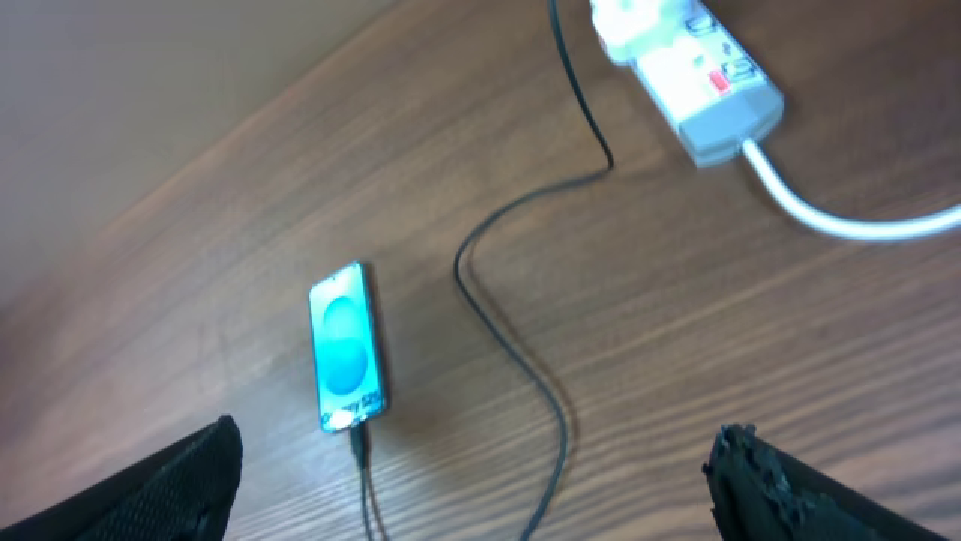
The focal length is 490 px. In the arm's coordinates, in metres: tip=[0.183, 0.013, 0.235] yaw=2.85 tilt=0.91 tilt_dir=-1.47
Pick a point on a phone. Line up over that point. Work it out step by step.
Phone: pixel (346, 349)
Going straight down, the gripper lands at: (652, 462)
Offset right in the picture ≈ -0.252 m
Offset up in the picture ≈ 0.096 m
Picture right, in the arm's axes = (cos(yaw), sin(yaw)) = (cos(2.85), sin(2.85)) = (-0.958, 0.287)
Picture up, in the arm's axes = (-sin(yaw), cos(yaw)) = (-0.287, -0.958)
Move = offset right × picture right + offset up × picture up = -0.252 × (-0.958, 0.287) + 0.096 × (-0.287, -0.958) = (0.214, -0.164) m
Target = tip + move = (0.183, 0.013) + (0.214, -0.164) = (0.397, -0.151) m
Length of the move = √(0.214² + (-0.164)²) = 0.270 m
Lined up to begin with (within 0.02 m)? 0.270 ≥ 0.02, so no
